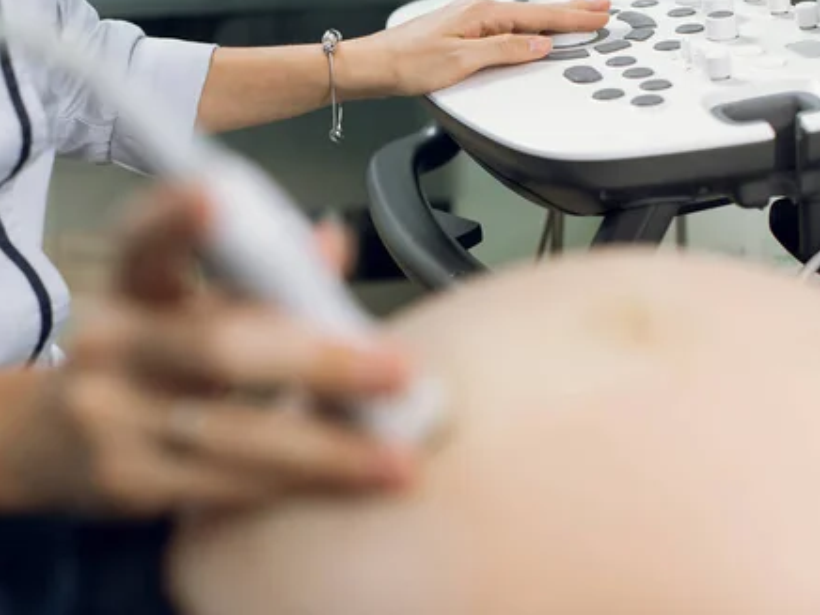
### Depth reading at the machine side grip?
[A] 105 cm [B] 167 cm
[B]

